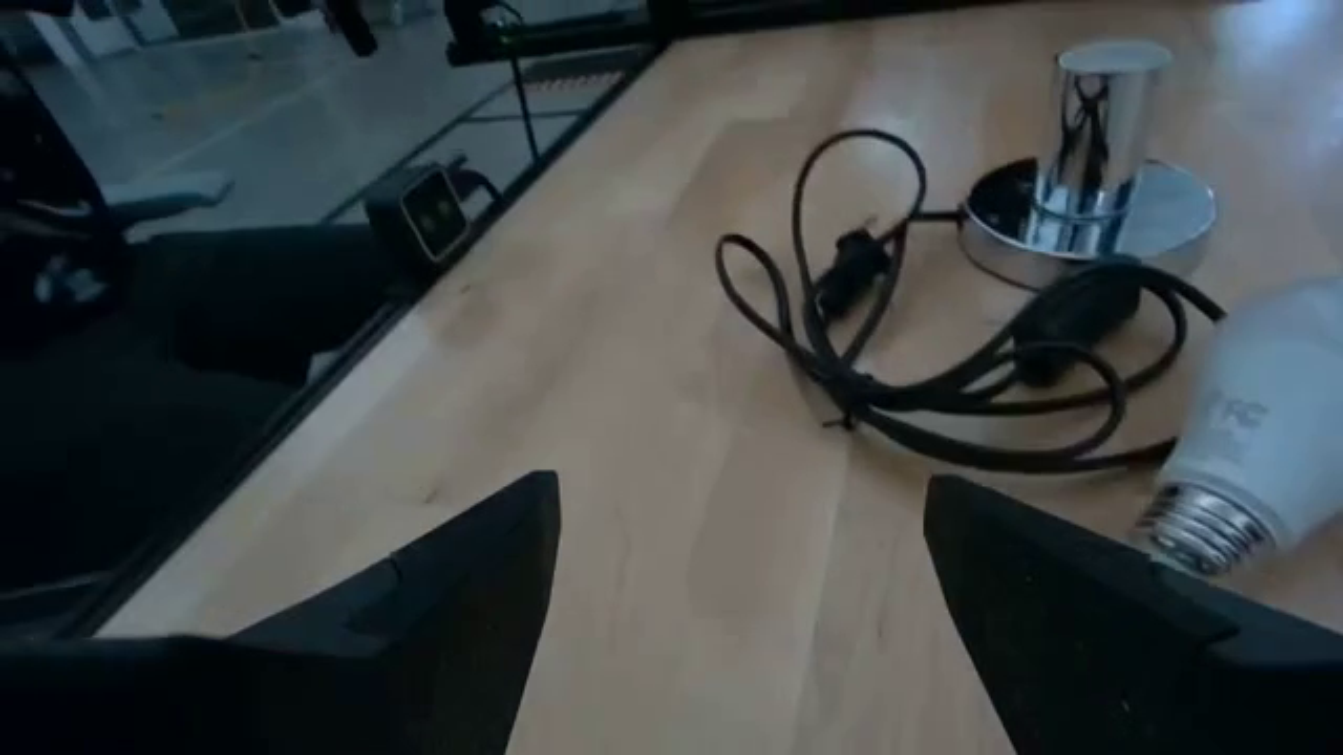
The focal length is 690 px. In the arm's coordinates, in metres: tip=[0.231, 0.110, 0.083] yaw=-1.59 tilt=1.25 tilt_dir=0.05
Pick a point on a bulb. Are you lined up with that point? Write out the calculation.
Bulb: at (1251, 472)
Spot straight below the gripper: (799, 750)
Error right in the picture ≈ 0.118 m
Error up in the picture ≈ 0.040 m
Picture right, in the arm's axes = (cos(yaw), sin(yaw)) = (cos(-1.59), sin(-1.59)) = (-0.019, -1.000)
Picture up, in the arm's axes = (-sin(yaw), cos(yaw)) = (1.000, -0.019)
Move = error right × picture right + error up × picture up = 0.118 × (-0.019, -1.000) + 0.040 × (1.000, -0.019) = (0.038, -0.119) m
New position = tip + move = (0.231, 0.110) + (0.038, -0.119) = (0.269, -0.009) m
Length of the move = √(0.038² + (-0.119)²) = 0.125 m
Lined up (within 0.02 m)? 0.125 ≥ 0.02, so no
